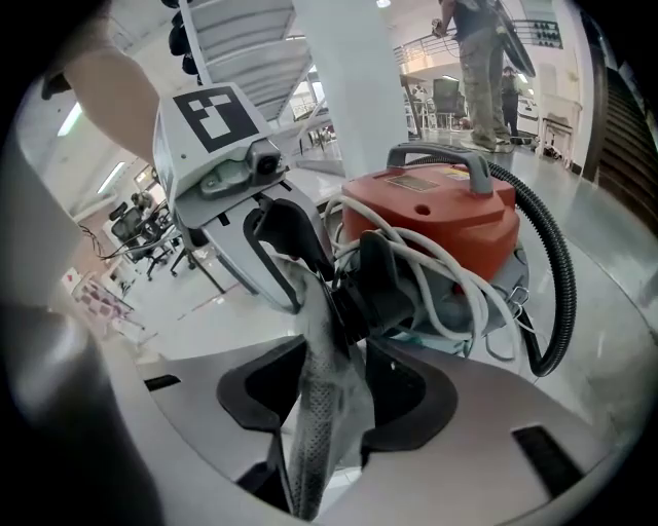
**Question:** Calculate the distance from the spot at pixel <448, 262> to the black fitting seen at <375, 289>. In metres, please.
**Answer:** Somewhere around 0.056 metres.

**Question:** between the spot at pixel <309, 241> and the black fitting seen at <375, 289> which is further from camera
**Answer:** The spot at pixel <309, 241> is further.

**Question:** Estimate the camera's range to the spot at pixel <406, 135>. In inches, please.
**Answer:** 20.7 inches from the camera.

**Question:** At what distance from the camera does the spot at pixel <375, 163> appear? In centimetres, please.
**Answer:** 58.4 centimetres, roughly.

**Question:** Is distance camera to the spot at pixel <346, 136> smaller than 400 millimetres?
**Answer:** no

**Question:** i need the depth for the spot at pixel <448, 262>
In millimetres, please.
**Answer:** 89 millimetres from the camera.

